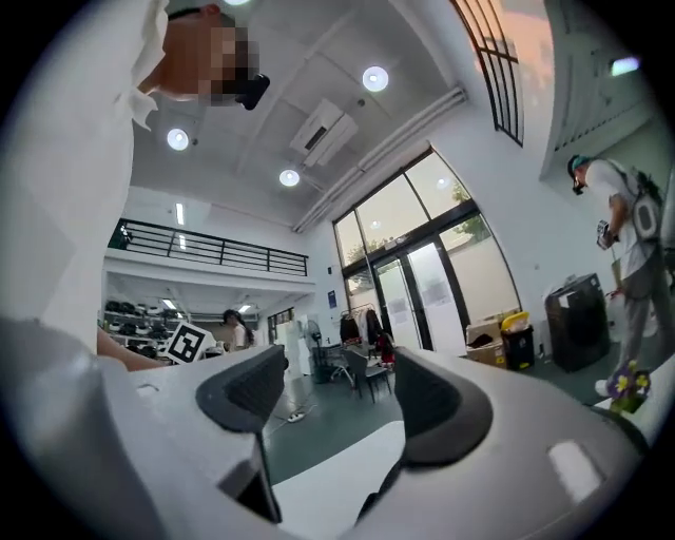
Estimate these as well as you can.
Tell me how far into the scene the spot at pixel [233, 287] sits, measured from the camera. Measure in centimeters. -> Roughly 332.4 cm from the viewpoint.
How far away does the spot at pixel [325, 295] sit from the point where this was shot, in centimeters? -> Close to 439.8 cm.
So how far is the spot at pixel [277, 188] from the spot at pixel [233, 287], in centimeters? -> About 352.0 cm.
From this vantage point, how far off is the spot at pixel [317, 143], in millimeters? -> Roughly 3167 mm.
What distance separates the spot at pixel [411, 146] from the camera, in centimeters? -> The depth is 287.7 cm.
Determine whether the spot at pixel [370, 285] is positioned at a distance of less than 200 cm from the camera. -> no
